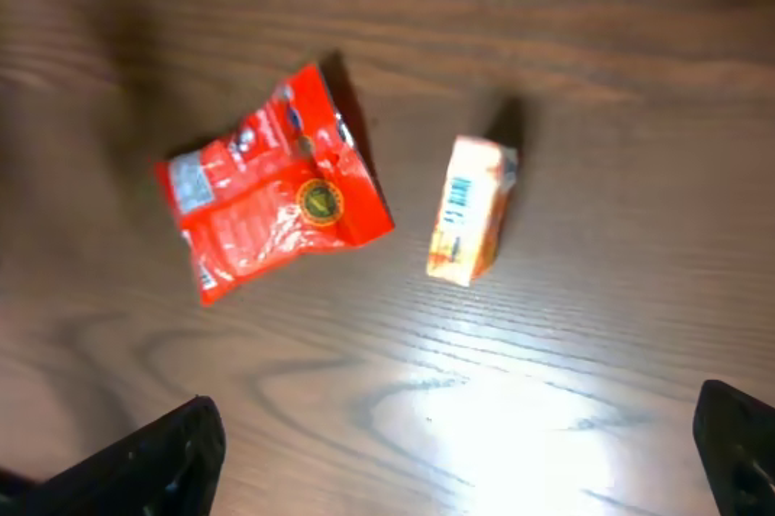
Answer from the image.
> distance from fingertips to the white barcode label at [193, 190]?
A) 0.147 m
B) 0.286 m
B)
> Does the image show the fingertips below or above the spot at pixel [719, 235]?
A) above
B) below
B)
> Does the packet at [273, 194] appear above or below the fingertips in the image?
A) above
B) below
A)
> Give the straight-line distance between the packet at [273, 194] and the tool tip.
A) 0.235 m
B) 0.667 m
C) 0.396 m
A)
